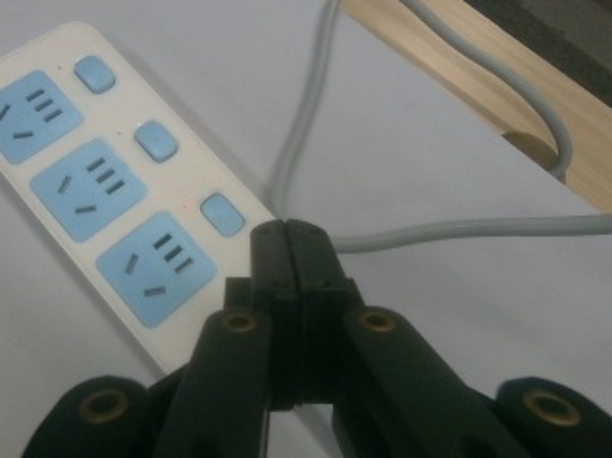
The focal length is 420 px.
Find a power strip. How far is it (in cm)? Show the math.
Pixel: (139, 203)
Edges: (54, 237), (187, 126)
Size in the image = √((187 - 54)² + (237 - 126)²) = 173 px
Real size ≈ 7.0 cm
Distance = focal length · real size / size in the image = 420 · 7.0 / 173 = 17.0 cm
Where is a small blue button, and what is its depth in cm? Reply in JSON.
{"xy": [93, 72], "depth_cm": 18.2}
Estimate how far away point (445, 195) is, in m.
0.220
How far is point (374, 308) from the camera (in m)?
0.076
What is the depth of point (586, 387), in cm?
19.7
